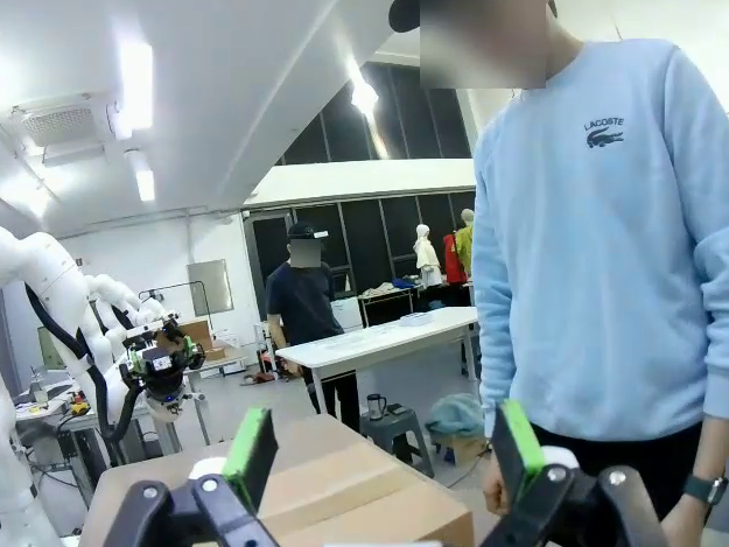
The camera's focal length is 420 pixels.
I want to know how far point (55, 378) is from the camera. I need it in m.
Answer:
2.17
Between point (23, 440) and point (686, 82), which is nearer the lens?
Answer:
point (686, 82)
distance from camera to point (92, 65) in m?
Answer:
1.72
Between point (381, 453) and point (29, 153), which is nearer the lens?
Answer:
point (381, 453)
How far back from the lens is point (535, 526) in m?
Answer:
0.08
